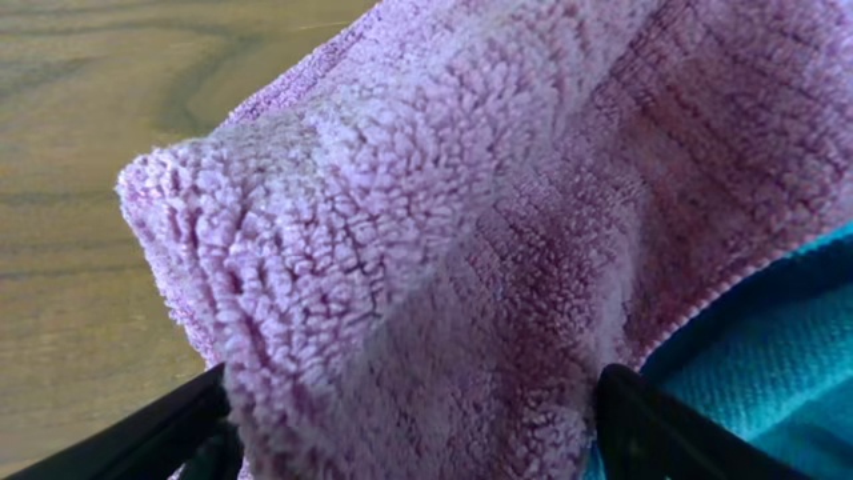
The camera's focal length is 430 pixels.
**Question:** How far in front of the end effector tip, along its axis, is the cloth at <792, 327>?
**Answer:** About 0.8 centimetres.

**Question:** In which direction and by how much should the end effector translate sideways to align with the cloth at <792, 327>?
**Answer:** Right by 8.3 centimetres.

